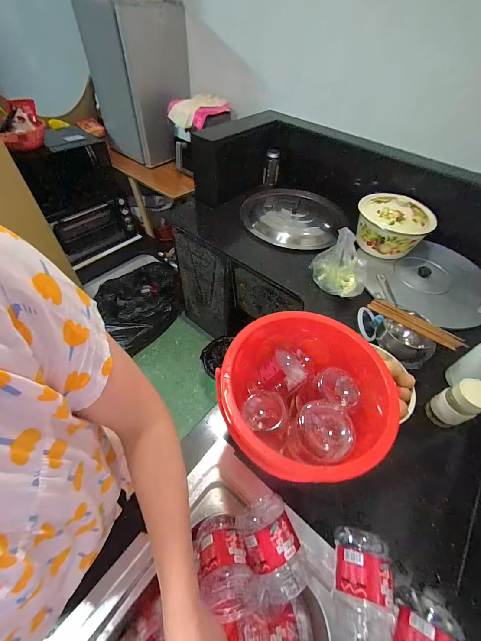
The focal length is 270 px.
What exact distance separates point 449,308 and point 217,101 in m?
1.230

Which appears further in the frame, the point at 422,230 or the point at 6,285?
the point at 422,230

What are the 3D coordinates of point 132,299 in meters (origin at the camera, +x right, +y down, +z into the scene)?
(-0.679, -0.135, 1.693)

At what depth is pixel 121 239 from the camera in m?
1.718

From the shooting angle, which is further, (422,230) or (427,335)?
(422,230)

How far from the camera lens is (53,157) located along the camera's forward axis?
4.006 feet

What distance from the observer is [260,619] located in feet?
1.563

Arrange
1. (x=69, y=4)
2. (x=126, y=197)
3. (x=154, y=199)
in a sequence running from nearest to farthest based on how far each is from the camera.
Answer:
1. (x=69, y=4)
2. (x=126, y=197)
3. (x=154, y=199)

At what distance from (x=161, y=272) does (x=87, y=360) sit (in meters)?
1.480

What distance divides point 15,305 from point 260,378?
44.7cm

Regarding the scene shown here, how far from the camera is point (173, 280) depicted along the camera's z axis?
5.261ft

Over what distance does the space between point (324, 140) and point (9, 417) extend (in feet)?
4.245

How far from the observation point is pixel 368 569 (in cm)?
42.8

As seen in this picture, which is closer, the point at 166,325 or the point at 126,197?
the point at 126,197

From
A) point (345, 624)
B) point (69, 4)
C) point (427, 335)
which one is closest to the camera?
point (345, 624)

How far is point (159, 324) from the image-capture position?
1668mm

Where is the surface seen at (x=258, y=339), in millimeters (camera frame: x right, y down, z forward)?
(35, 39, 541)

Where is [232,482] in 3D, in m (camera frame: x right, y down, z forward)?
(-0.018, 0.340, 0.566)

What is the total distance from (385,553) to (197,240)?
1096mm

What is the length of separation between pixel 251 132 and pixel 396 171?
0.591 meters

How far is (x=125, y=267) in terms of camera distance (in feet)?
5.670

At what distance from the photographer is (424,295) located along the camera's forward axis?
909 millimetres

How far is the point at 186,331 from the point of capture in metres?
1.663
